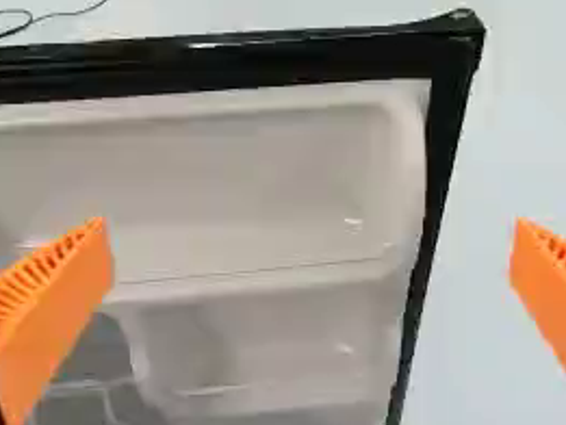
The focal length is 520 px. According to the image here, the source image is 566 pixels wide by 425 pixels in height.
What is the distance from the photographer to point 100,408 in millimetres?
515

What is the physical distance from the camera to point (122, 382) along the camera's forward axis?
482 millimetres

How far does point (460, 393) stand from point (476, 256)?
12.42 inches

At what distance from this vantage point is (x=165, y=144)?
35.5cm

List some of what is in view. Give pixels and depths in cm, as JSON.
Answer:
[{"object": "open fridge door", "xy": [252, 194], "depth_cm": 39.3}]

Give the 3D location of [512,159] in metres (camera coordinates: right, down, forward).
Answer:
(0.629, -0.145, 1.378)

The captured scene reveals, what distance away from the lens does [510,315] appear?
3.525ft

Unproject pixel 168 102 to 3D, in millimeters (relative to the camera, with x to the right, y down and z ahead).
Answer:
(-74, -71, 332)

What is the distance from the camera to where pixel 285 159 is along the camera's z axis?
37.0cm

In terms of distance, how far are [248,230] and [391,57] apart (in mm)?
176

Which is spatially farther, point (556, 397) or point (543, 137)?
point (543, 137)

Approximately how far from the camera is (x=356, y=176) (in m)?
0.385

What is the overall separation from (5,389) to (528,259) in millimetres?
151

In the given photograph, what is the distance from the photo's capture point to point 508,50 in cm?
175.0

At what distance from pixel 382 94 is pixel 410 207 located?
0.082 meters

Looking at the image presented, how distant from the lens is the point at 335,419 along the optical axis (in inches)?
22.75

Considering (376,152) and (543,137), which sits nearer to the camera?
(376,152)
